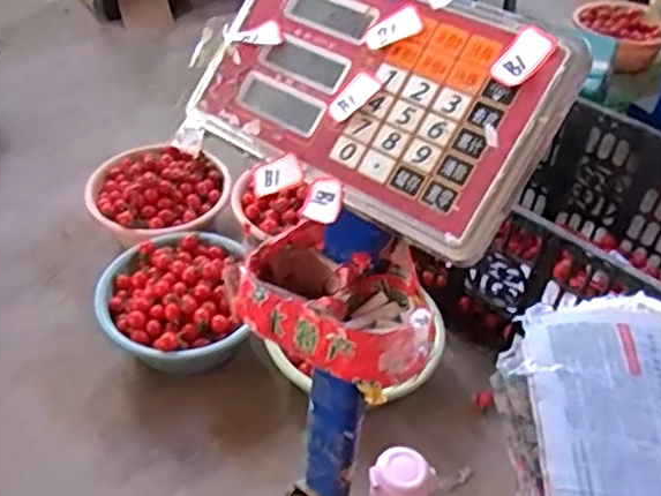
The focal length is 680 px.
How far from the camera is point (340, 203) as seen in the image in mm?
437

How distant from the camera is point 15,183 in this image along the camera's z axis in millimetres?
1334

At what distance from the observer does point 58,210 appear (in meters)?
1.292

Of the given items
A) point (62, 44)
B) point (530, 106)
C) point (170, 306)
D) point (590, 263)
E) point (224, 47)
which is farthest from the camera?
point (62, 44)

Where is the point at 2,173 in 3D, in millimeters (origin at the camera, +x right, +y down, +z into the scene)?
(-670, -152, 1358)

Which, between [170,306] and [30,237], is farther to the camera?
[30,237]

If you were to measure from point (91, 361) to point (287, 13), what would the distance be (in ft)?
2.362

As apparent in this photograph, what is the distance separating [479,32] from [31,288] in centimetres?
99.3

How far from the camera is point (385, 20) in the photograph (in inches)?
17.58

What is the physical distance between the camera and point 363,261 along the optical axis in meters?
0.534

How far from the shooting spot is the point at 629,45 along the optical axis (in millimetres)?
1706

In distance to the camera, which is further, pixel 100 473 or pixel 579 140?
pixel 579 140

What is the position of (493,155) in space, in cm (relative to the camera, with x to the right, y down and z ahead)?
(9.5, -5.4, 40.3)

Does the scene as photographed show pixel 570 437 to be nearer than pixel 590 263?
Yes

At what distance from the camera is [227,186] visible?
1.228 metres

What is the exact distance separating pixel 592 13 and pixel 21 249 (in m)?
1.519

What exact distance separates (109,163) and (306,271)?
835 millimetres

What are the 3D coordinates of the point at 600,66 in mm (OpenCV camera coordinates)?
(492, -332, 1270)

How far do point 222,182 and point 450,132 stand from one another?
86.4cm

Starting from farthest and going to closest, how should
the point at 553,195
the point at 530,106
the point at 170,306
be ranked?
1. the point at 553,195
2. the point at 170,306
3. the point at 530,106

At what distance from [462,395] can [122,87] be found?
4.037 feet

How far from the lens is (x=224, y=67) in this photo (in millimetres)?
488

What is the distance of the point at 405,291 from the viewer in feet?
1.751
